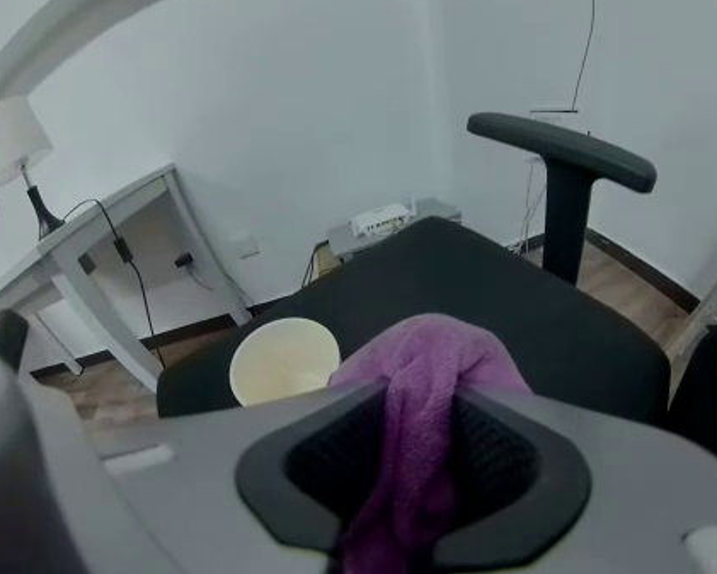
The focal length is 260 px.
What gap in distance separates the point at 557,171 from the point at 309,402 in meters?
0.330

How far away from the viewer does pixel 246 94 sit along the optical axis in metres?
0.671

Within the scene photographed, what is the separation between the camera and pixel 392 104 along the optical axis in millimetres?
727

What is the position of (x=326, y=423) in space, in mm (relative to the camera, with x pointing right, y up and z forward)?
(-11, -42, 78)

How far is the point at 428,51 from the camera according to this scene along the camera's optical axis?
616 mm

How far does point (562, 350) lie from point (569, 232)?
15.1 centimetres

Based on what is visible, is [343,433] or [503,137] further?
[503,137]

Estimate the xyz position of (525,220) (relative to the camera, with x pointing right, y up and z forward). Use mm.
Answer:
(711, 279, 923)

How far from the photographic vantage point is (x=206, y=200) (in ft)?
2.844

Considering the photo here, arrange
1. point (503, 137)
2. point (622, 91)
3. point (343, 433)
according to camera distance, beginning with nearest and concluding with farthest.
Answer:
point (343, 433) → point (503, 137) → point (622, 91)

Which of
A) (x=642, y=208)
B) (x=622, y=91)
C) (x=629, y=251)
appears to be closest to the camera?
(x=622, y=91)

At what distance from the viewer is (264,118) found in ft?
2.376

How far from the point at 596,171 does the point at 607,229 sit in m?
0.973

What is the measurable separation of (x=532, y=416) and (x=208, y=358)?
368 millimetres

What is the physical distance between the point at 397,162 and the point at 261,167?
477 mm

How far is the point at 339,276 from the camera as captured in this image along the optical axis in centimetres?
39.1

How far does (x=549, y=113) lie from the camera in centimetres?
64.4

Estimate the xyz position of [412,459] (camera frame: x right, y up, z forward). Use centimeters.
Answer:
(1.9, -7.3, 9.7)

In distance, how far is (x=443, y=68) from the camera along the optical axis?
2.079ft

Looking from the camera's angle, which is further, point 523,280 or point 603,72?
point 603,72

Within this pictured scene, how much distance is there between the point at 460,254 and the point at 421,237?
0.077 metres

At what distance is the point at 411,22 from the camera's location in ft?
1.831

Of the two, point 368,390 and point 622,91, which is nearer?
point 368,390
